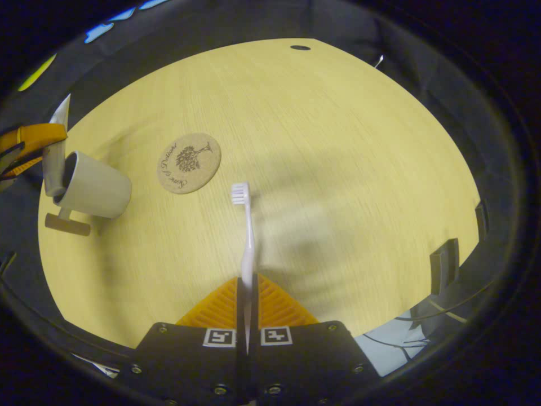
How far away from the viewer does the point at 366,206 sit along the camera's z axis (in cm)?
19.9

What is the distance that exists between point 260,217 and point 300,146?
0.366 ft

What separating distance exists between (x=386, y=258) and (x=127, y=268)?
342 millimetres

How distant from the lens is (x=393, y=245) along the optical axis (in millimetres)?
185

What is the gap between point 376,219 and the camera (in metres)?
0.195

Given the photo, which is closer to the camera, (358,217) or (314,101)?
(358,217)

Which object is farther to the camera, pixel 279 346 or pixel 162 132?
pixel 162 132

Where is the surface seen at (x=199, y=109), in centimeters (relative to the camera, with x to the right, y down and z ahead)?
(-10.7, -18.0, 25.5)

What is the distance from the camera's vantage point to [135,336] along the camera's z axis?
15.3cm

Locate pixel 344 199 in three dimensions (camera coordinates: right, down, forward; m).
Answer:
(0.085, -0.006, 0.203)

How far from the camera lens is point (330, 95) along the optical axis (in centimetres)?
24.8

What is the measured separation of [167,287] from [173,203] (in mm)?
122

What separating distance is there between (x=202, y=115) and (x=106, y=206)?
0.210 meters

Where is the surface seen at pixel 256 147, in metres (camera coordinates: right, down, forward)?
(-0.016, -0.080, 0.226)

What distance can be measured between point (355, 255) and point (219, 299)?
0.505 feet

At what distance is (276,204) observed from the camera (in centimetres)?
20.5

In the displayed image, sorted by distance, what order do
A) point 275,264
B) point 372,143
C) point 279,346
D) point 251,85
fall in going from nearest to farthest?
point 279,346 < point 275,264 < point 372,143 < point 251,85

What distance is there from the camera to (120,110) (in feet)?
0.934

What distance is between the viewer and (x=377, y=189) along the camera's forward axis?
8.02 inches

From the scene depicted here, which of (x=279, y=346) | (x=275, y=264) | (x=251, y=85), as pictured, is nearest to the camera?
(x=279, y=346)

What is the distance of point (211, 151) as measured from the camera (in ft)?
0.743

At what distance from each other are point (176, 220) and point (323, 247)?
17.5 cm

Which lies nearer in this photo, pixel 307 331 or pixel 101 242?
pixel 307 331
